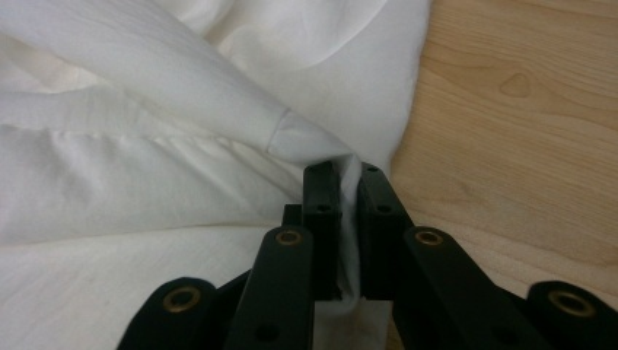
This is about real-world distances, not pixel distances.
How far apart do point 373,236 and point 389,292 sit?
0.047ft

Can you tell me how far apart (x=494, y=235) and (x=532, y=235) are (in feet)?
0.042

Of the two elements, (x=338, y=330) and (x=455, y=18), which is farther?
(x=455, y=18)

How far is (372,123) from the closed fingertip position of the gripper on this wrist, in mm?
28

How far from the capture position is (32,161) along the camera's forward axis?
0.104 m

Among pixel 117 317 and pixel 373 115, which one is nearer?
pixel 117 317

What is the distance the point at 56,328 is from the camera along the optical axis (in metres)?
0.082

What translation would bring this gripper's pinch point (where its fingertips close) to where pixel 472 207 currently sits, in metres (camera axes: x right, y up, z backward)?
(0.050, -0.005, -0.001)

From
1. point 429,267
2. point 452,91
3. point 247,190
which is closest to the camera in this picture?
point 429,267

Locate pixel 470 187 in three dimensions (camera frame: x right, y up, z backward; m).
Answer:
(0.060, -0.005, -0.117)

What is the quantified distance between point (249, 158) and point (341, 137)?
0.105 ft

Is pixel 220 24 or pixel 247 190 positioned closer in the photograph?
pixel 247 190

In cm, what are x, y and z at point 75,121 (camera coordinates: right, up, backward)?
(-8.7, 2.0, -11.7)

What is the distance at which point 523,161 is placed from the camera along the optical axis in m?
0.121

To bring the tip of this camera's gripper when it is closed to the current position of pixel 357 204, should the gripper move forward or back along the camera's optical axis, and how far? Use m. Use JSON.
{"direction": "back", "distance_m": 0.026}

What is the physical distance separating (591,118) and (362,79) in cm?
9.5

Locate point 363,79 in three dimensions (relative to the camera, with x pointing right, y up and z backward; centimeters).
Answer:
(2.2, 3.8, -12.5)

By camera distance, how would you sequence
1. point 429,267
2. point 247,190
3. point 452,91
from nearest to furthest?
point 429,267
point 247,190
point 452,91

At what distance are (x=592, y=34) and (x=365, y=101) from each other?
0.123m

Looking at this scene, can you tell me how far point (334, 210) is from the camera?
7.4 centimetres

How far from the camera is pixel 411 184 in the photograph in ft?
0.389

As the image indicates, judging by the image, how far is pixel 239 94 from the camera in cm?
11.4

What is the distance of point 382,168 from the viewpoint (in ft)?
0.356

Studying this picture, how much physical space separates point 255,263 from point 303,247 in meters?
0.010

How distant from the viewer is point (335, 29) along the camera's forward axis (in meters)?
0.143

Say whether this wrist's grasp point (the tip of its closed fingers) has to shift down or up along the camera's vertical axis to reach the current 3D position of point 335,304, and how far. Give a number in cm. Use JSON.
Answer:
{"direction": "down", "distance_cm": 2.6}

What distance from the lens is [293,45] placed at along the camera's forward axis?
0.140m
